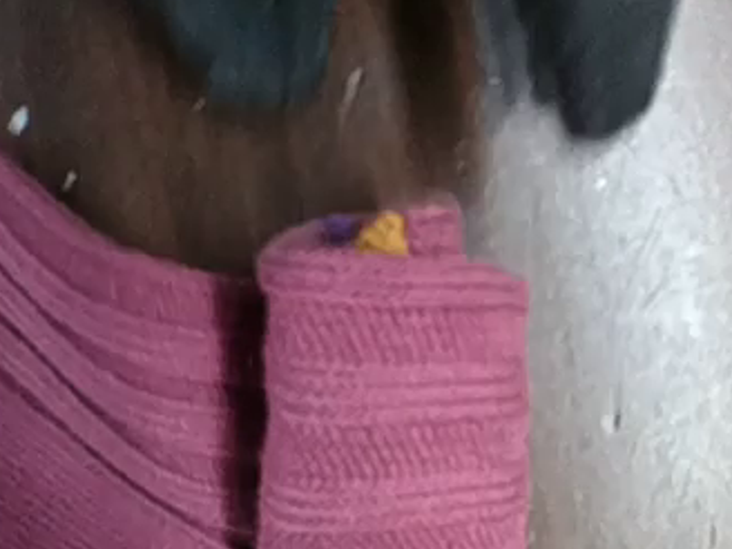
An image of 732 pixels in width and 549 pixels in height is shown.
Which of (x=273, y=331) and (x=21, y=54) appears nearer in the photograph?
(x=273, y=331)

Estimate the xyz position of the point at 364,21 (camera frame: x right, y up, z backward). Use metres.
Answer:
(-0.001, 0.037, -0.107)

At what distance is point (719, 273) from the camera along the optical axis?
0.348 feet

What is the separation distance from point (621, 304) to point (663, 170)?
0.84 inches

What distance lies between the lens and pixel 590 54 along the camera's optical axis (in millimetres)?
63

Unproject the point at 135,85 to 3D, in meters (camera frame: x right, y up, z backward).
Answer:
(-0.035, 0.028, -0.107)

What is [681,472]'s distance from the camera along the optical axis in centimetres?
10.6

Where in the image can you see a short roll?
(393, 460)

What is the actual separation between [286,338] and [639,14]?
0.153 feet

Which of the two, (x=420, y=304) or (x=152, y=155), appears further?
(x=152, y=155)

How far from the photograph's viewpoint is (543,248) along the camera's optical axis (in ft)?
0.349

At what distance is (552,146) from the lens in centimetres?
10.6

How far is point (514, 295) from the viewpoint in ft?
0.257

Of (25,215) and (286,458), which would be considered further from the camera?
(25,215)

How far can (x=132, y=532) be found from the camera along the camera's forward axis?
0.094m

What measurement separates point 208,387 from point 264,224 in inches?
0.99

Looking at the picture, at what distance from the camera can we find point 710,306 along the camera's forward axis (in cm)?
10.6

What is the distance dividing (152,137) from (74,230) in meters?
0.018
